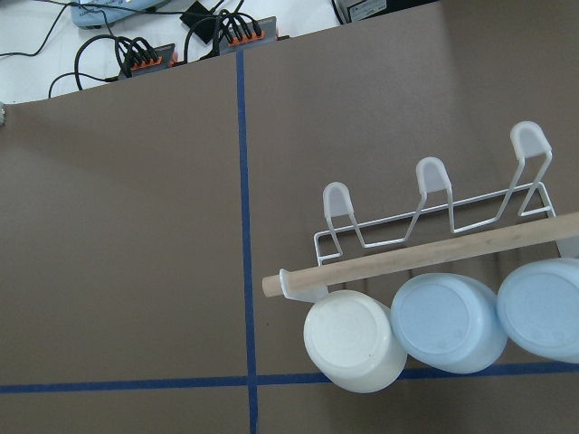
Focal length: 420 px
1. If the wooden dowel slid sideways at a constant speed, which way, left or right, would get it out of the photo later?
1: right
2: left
2
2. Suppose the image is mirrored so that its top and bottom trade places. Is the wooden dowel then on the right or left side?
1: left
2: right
2
